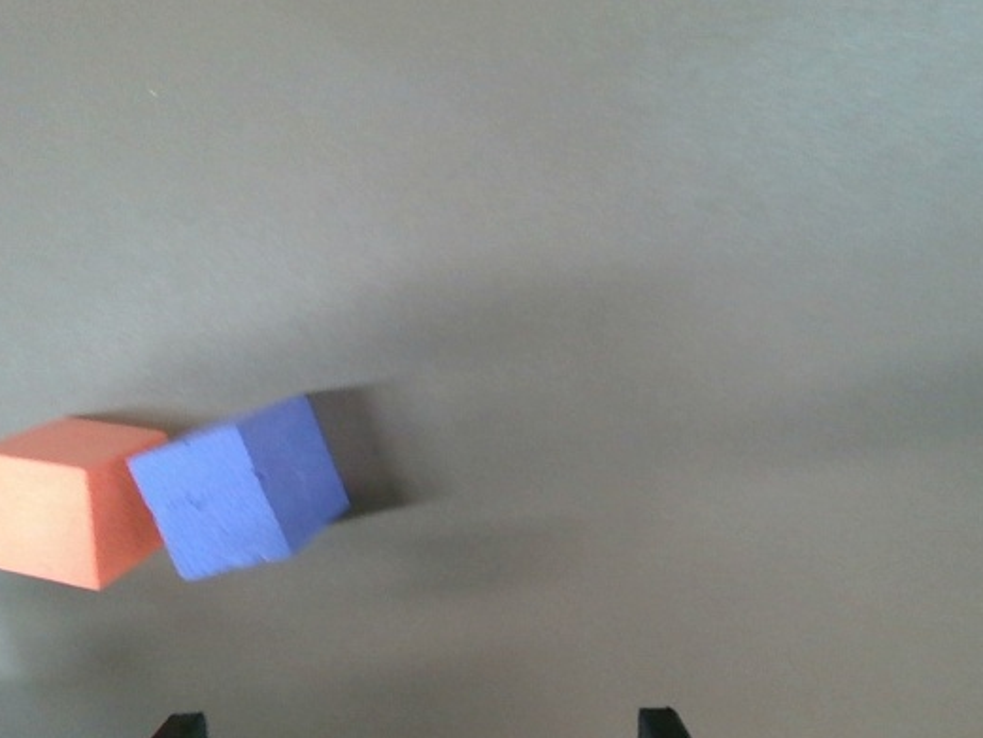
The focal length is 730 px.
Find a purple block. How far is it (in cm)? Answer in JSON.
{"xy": [236, 493], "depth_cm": 29.5}
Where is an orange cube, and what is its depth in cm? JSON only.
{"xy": [65, 518], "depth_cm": 32.3}
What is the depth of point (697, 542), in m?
0.320
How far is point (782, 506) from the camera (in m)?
0.306
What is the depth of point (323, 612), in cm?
37.9
